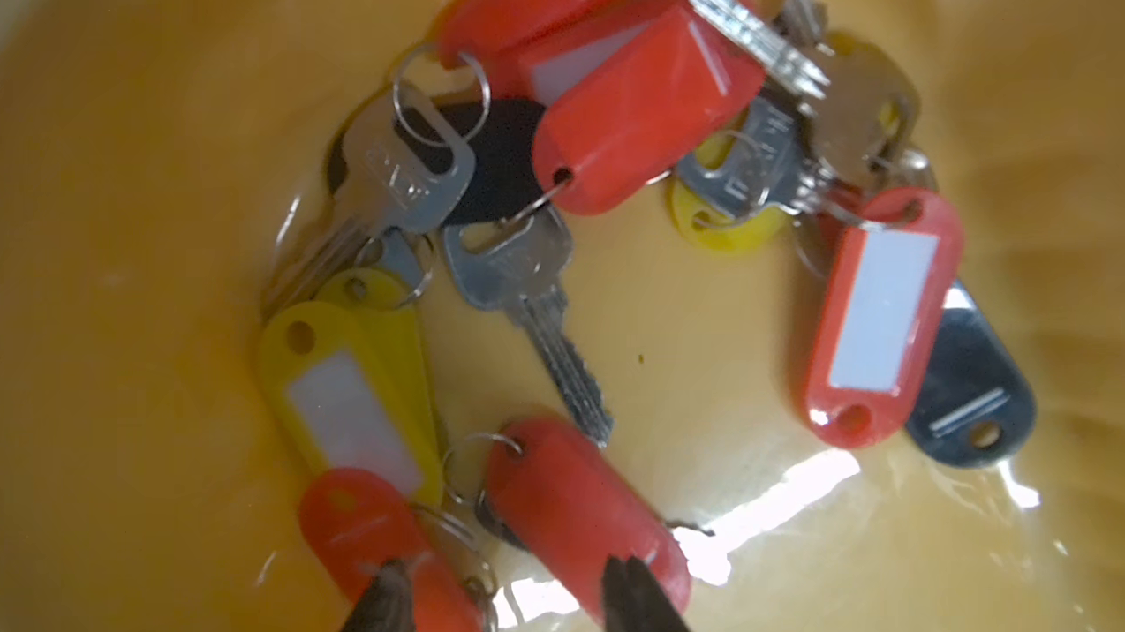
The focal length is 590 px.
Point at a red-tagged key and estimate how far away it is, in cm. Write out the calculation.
Location: (562, 497)
Edge pixels: (544, 565), (628, 486)
Apparent size = √((628 - 544)² + (565 - 486)²) = 115 px
Actual size ≈ 2.2 cm
Distance from the camera = focal length · actual size / apparent size = 590 · 2.2 / 115 = 11.3 cm
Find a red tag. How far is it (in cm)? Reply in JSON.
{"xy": [363, 530], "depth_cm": 11.4}
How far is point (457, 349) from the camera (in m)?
0.12
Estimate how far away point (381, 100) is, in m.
0.11
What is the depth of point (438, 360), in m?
0.12
